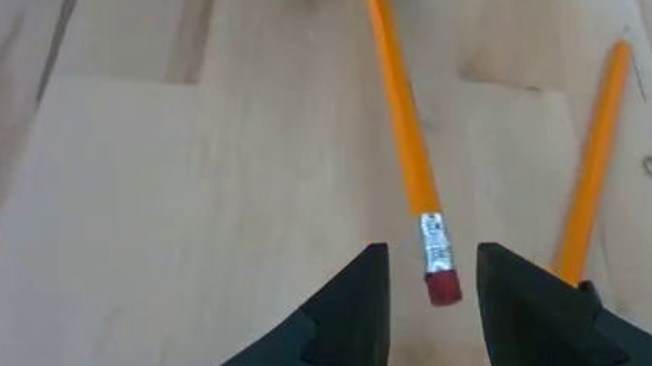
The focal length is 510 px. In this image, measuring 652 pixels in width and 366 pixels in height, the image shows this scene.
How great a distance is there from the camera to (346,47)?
0.597 feet

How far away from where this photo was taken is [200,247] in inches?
5.68

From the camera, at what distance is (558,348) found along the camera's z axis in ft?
0.207

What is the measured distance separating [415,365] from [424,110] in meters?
0.084

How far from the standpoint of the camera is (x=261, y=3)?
0.615 ft

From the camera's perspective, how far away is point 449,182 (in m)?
0.160

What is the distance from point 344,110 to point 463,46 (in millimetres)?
57

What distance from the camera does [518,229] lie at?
0.154m

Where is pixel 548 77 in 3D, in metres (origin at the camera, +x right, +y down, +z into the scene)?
(0.085, -0.041, 0.184)

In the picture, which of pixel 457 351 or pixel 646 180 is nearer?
pixel 457 351

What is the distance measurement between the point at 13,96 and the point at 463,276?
0.471 ft

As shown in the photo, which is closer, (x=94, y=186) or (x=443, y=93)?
(x=94, y=186)

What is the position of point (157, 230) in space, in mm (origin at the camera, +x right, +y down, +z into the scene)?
(-46, 13, 146)

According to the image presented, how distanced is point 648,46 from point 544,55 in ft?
0.171

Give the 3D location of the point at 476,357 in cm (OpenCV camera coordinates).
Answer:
(4.1, 4.8, 13.5)

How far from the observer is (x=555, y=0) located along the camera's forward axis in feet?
0.673

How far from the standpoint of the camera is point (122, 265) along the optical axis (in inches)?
5.54

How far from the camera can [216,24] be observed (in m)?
0.181

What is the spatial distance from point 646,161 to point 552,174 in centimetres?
4.0

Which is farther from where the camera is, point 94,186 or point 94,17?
point 94,17

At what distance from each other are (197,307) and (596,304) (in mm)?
99
